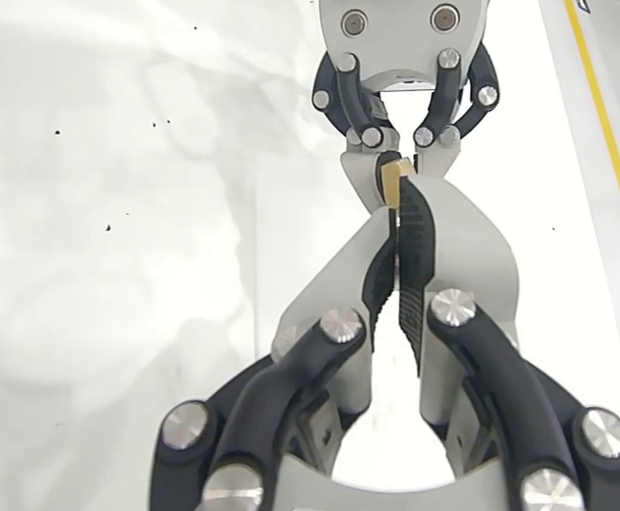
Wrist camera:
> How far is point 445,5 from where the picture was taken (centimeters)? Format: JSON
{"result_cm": 17}
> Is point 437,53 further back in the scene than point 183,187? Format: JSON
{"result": false}
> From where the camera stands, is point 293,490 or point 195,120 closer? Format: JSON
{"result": "point 293,490"}
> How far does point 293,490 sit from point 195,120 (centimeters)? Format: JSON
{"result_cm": 28}
